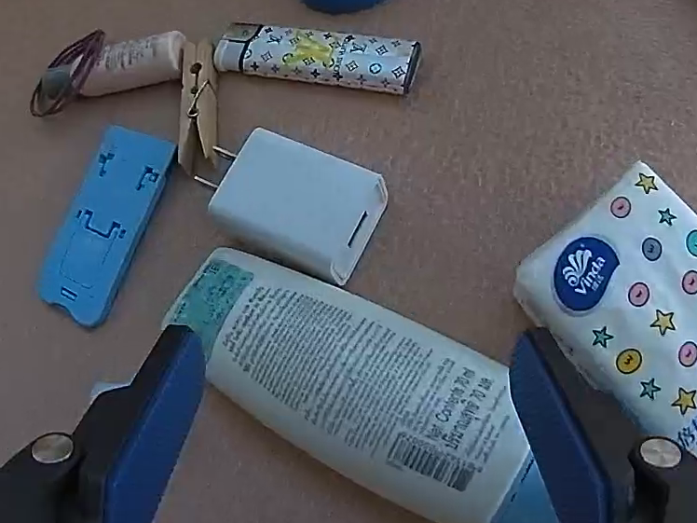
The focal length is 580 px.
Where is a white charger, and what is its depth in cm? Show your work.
Location: (296, 202)
Edges: (224, 176), (372, 235)
Apparent span = √((372 - 224)² + (235 - 176)²) = 159 px
Real span ≈ 5.1 cm
Distance from the camera = focal length × real span / apparent span = 580 × 5.1 / 159 = 18.6 cm
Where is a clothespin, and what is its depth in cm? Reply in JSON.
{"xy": [198, 114], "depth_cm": 21.3}
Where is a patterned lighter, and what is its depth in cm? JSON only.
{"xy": [320, 58], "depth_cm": 21.4}
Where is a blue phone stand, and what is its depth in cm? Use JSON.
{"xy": [105, 226], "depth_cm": 20.5}
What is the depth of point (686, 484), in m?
0.06
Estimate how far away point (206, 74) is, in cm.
22.1
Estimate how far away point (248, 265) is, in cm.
17.4
